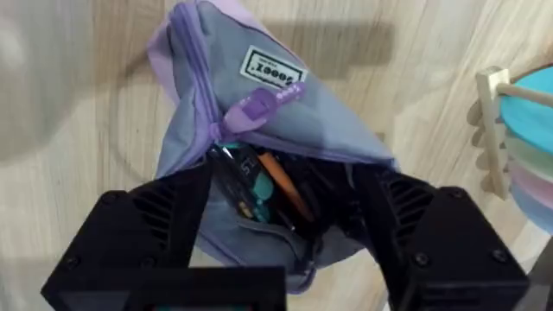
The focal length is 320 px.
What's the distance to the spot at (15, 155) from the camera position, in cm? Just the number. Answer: 24.7
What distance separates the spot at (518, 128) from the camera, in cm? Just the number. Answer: 21.3
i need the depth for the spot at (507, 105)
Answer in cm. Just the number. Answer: 23.1
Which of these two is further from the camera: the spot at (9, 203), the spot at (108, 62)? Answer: spot at (9, 203)
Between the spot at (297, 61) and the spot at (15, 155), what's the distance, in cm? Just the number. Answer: 23.1
